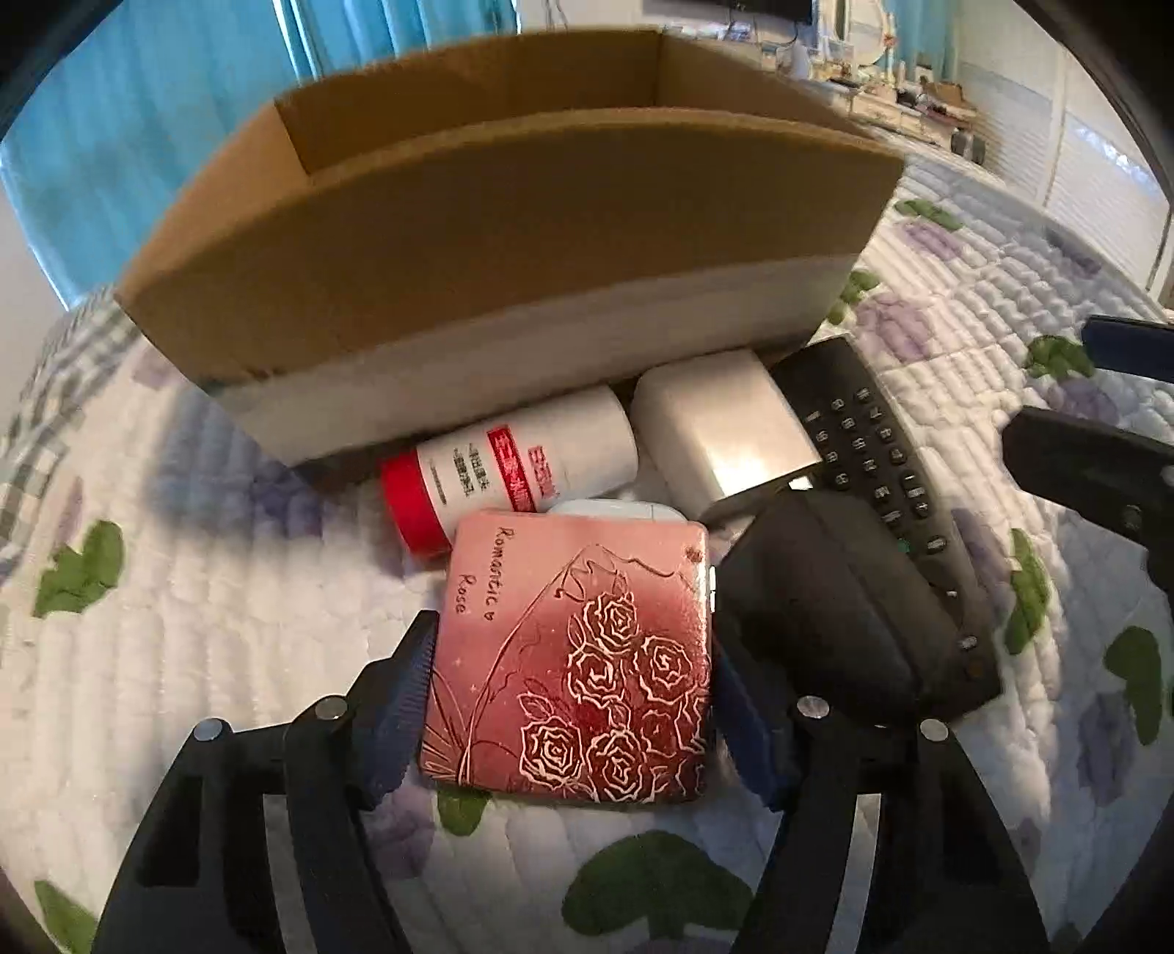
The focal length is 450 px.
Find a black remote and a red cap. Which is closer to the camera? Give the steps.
Black remote: pixel (833, 392), depth: about 14.4 cm
Red cap: pixel (405, 492), depth: about 12.2 cm
Comparison: 12.2 < 14.4
Closer to the camera: red cap
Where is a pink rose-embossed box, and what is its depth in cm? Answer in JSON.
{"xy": [572, 641], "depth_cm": 10.0}
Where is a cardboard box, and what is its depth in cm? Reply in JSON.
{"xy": [438, 240], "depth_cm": 7.8}
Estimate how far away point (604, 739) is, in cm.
9.0
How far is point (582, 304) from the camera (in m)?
0.106
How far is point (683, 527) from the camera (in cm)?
11.2
